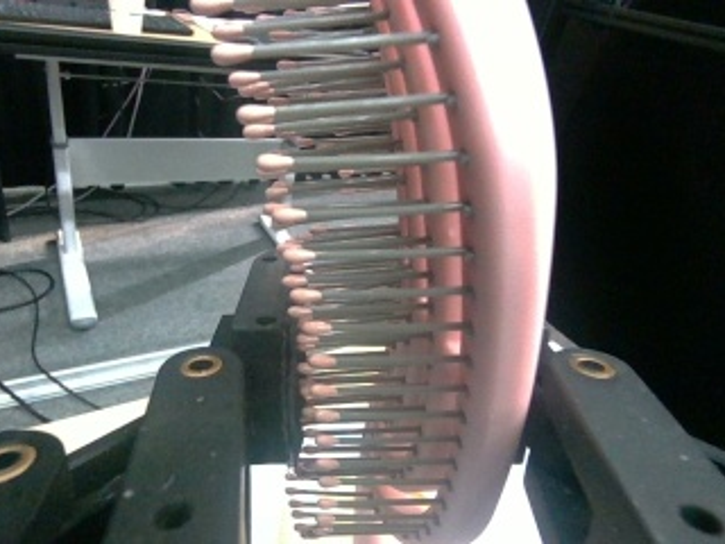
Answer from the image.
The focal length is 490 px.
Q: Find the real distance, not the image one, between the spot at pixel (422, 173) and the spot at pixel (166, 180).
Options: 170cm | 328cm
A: 170cm
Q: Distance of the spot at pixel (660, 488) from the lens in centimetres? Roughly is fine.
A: 5cm
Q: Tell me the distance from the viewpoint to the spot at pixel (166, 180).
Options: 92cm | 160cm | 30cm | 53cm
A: 160cm
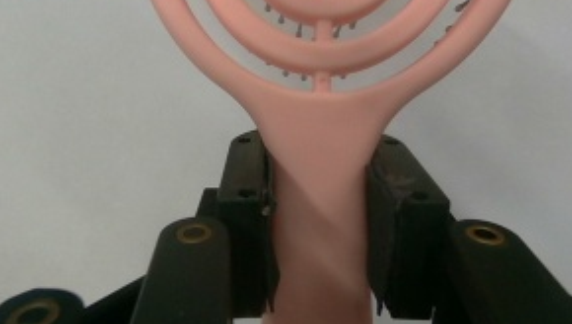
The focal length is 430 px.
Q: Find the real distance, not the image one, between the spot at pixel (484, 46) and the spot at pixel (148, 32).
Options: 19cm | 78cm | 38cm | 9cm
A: 19cm
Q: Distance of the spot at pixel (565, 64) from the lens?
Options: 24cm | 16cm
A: 24cm
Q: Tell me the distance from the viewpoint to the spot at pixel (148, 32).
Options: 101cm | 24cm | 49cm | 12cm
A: 24cm
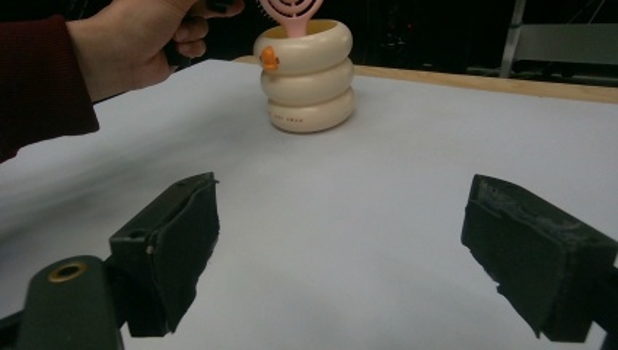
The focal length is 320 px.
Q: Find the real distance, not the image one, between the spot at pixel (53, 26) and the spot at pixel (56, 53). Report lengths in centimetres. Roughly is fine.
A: 2cm
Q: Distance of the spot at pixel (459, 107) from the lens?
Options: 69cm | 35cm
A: 35cm
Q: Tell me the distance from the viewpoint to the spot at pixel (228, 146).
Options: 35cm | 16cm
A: 35cm
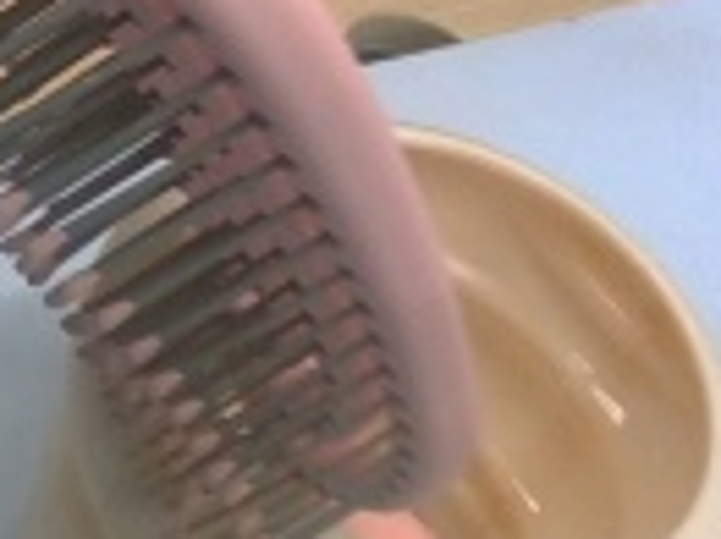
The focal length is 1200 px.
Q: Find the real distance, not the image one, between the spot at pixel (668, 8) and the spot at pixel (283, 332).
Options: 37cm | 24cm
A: 37cm
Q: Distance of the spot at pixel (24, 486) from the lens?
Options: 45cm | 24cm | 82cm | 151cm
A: 24cm
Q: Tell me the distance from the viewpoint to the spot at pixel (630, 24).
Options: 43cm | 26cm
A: 43cm
